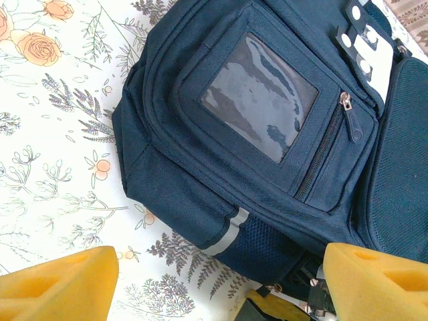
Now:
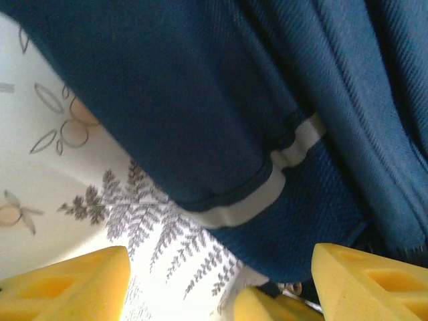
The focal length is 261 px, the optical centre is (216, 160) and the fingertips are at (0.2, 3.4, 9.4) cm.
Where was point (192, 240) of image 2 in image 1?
[210, 264]
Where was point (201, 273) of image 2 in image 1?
[219, 283]
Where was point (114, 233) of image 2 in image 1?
[169, 261]
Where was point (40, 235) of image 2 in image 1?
[140, 262]
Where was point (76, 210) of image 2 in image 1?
[152, 251]
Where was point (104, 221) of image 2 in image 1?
[164, 255]
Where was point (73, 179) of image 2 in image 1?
[150, 238]
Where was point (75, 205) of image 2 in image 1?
[152, 249]
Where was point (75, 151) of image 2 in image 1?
[150, 226]
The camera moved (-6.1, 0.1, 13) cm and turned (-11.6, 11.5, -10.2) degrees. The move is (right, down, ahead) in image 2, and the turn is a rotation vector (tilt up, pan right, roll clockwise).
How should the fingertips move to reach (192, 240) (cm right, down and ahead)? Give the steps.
In image 1: (210, 264)
Lens distortion: small
Without the rotation = (210, 264) rotated by (11.6, -11.5, 10.2) degrees = (145, 202)
Disparity in x = 145 − 192 = -47 px
Pixels from centre = 145 − 216 = -71 px
Depth = (focal length × move right − pixels from centre × move ahead) ÷ disparity = (261 × (-6.1) − (-71) × 13) ÷ (-47) = (-1592.1 − (-923)) ÷ (-47) = -669.1 ÷ (-47) = 14.2 cm
Right of the camera = (x − centre x) × depth ÷ focal length = (192 − 216) × 14.2 ÷ 261 = -1.3 cm
Down from the camera = (y − centre y) × depth ÷ focal length = (240 − 160) × 14.2 ÷ 261 = 4.4 cm
Offset = (right, down, depth) − fingertips = (-1.3, 4.4, 14.2) − (0.2, 3.4, 9.4) = (-1.5, 1.0, 4.8) cm
Is that point where the fingertips would close? no
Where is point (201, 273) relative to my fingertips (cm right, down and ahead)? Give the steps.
In image 1: (219, 283)
Lens distortion: small
Without the rotation = (219, 283) rotated by (11.6, -11.5, 10.2) degrees = (151, 220)
Disparity in y = 220 − 273 = -53 px
Pixels from centre = 220 − 160 = 60 px
Depth = (focal length × move down − pixels from centre × move ahead) ÷ disparity = (261 × 0.1 − 60 × 13) ÷ (-53) = (26.1 − 780) ÷ (-53) = -753.9 ÷ (-53) = 14.2 cm
Right of the camera = (x − centre x) × depth ÷ focal length = (201 − 216) × 14.2 ÷ 261 = -0.8 cm
Down from the camera = (y − centre y) × depth ÷ focal length = (273 − 160) × 14.2 ÷ 261 = 6.1 cm
Offset = (right, down, depth) − fingertips = (-0.8, 6.1, 14.2) − (0.2, 3.4, 9.4) = (-1.0, 2.7, 4.8) cm
Is that point where the fingertips would close? no
